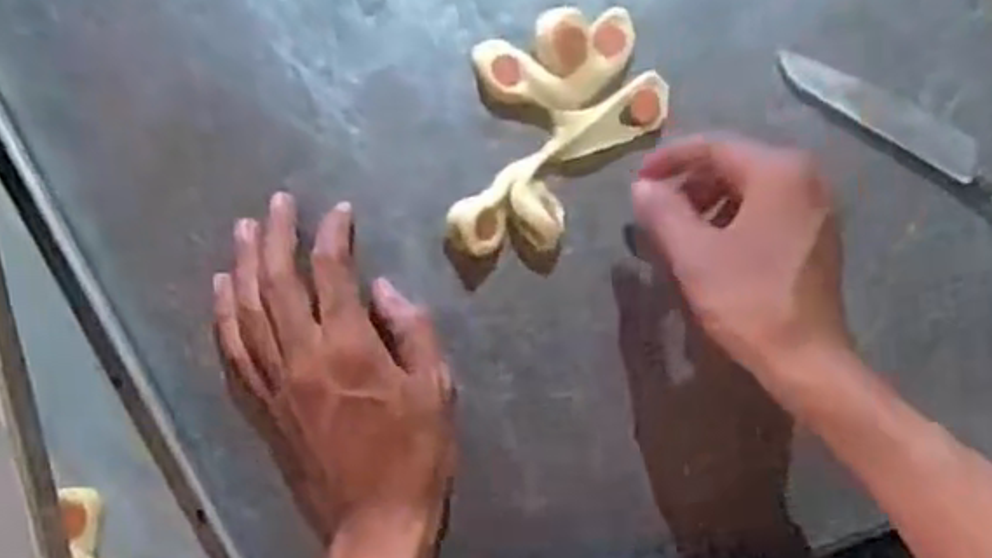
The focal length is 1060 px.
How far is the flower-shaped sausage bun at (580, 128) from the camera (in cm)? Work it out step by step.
Endpoints: (550, 9), (550, 265)
Actual size ≈ 13.1 cm
Size in pixels = 265 - 9 = 256 px
Depth = focal length * actual size / size in pixels = 1060 * 13.1 / 256 = 54.2 cm
